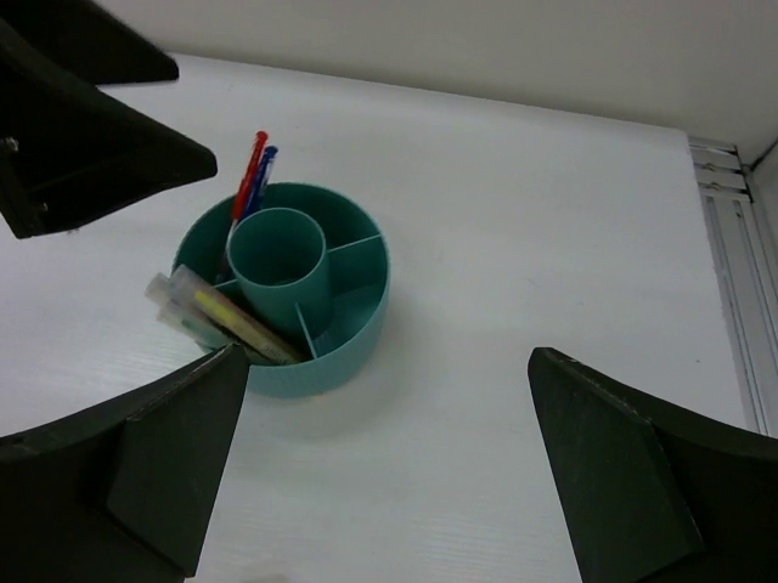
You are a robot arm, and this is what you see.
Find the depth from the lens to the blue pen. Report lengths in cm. 33.7 cm.
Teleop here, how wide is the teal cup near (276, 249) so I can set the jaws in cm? 5.7 cm.
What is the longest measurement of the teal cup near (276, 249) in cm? 9.2 cm.
